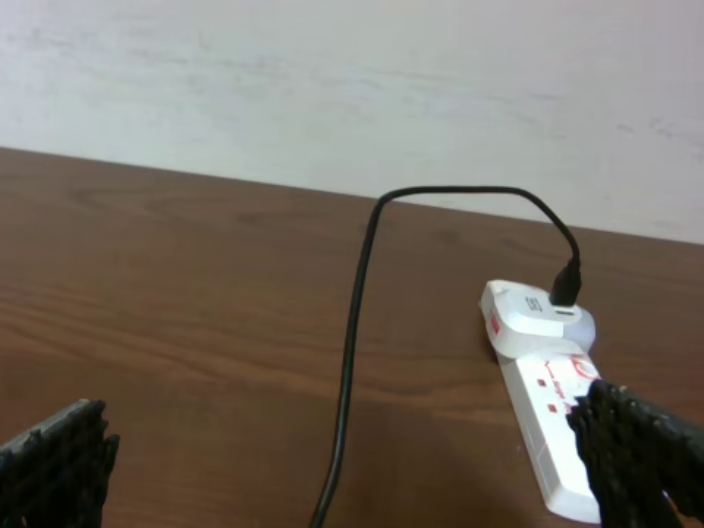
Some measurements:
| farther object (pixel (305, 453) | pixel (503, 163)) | Pixel (503, 163) |
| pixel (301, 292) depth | 411 mm |
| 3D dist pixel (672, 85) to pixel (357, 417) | 506 mm |
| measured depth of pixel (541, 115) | 556 mm |
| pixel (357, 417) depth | 305 mm |
